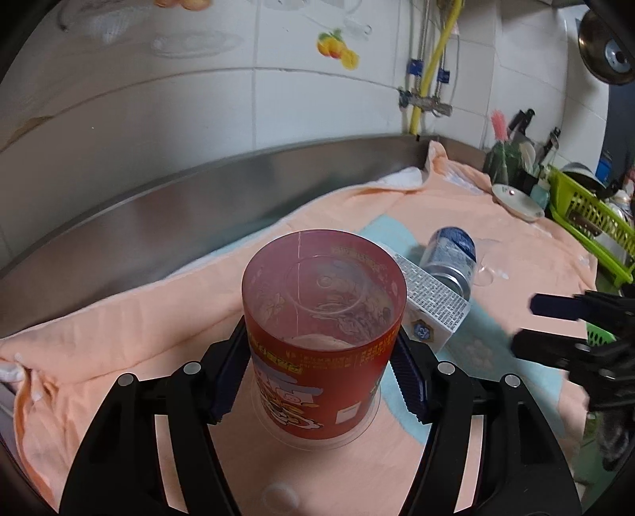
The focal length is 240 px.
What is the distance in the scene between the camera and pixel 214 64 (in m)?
0.177

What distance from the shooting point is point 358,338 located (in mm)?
64

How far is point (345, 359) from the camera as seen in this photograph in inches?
2.47

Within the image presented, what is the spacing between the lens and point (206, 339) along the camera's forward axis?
0.198 m

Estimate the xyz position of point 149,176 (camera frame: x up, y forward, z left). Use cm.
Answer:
(8.2, 19.5, 17.3)

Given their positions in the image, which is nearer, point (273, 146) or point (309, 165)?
point (273, 146)

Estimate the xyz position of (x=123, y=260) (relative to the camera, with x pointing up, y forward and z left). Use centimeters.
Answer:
(-0.4, 19.0, 20.1)

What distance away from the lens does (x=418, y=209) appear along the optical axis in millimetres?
433

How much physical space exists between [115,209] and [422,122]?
72.1 cm

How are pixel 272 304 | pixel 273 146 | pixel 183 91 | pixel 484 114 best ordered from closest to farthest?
pixel 272 304 < pixel 183 91 < pixel 273 146 < pixel 484 114

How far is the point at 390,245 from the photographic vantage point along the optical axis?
33.9 cm

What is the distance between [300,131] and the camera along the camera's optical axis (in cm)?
31.4

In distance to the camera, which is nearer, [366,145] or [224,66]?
[224,66]

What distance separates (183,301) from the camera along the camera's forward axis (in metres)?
0.206

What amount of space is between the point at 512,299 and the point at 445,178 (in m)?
0.471

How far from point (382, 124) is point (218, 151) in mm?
357

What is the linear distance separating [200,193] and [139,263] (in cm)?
10.1

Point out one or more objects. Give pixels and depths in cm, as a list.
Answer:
- red cup (324, 337): 6.3 cm
